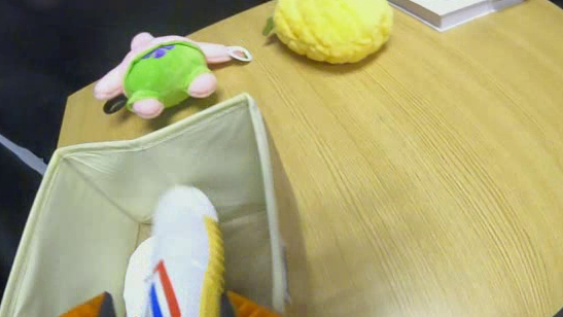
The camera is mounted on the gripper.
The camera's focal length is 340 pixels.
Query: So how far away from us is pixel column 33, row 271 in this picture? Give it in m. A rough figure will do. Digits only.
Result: 0.20
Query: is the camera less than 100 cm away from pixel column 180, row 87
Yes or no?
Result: yes
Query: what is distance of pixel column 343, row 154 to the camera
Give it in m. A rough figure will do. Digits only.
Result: 0.39
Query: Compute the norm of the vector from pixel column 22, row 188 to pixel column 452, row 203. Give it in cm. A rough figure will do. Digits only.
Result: 102
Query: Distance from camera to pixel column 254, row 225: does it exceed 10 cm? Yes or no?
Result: yes
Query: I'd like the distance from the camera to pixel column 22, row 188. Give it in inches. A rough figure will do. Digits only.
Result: 30
